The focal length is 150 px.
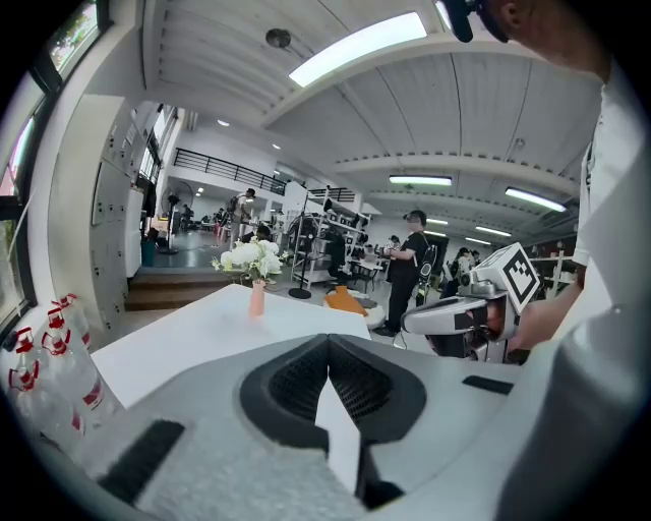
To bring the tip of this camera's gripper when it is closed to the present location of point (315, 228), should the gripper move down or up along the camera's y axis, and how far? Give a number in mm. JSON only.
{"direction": "up", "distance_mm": 693}

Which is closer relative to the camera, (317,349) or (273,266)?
(317,349)

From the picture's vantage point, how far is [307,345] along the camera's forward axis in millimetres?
90

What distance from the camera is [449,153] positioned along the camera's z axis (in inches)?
72.75

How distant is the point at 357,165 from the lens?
3066mm

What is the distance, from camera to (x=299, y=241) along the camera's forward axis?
131.98 inches

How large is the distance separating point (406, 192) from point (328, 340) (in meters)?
4.99

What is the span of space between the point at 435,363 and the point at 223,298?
76.3 cm

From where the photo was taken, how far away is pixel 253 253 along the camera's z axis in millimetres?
445

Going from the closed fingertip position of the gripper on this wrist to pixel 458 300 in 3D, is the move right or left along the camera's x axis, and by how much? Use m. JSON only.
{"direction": "right", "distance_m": 0.172}

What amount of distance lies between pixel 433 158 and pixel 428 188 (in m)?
1.53

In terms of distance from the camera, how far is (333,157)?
3.15m

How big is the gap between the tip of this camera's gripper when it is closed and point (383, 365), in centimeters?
5.4

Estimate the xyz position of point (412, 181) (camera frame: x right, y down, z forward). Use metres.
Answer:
(1.707, -1.499, 2.574)

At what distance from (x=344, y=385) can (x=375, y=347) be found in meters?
0.03

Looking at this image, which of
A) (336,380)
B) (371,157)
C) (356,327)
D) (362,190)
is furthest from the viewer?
(362,190)

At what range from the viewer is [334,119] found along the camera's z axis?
1894 mm

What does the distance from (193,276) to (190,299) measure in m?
0.51

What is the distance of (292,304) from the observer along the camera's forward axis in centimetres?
72.9

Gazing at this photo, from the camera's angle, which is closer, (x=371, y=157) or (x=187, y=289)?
(x=187, y=289)

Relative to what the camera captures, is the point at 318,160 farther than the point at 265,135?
Yes

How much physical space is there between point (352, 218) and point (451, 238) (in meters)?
3.96

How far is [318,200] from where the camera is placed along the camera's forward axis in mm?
3220

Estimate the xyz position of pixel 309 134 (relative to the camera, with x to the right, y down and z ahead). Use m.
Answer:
(-0.281, -2.308, 2.403)

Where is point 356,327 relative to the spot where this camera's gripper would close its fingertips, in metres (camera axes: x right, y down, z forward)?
(0.131, 0.249, 0.523)

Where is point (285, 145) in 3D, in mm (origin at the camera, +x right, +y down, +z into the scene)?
(-765, -2203, 2534)

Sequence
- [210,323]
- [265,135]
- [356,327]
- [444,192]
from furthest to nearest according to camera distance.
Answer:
[444,192] > [265,135] > [356,327] > [210,323]
